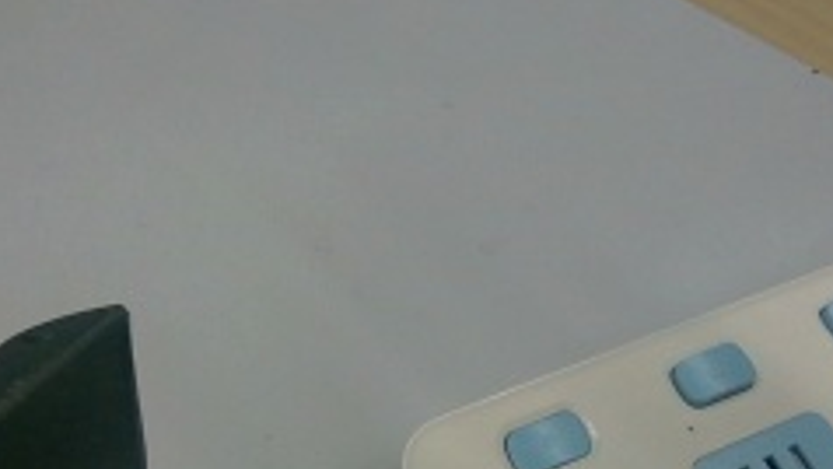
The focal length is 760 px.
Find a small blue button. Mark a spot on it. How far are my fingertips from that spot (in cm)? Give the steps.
Where the fingertips would meet: at (499, 327), depth ≈ 11.2 cm
Small blue button: at (547, 442), depth ≈ 16.4 cm
Forward = object depth - fingertip depth = 16.4 - 11.2 = 5.2 cm
Right of the fingertips ≈ 1.4 cm
Down from the fingertips ≈ 2.8 cm
Straight-line distance = √(forward² + right² + down²) = √(5.2² + 1.4² + 2.8²) = 6.1 cm
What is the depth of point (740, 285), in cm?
22.2
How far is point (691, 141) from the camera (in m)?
0.256
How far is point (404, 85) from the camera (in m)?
0.275
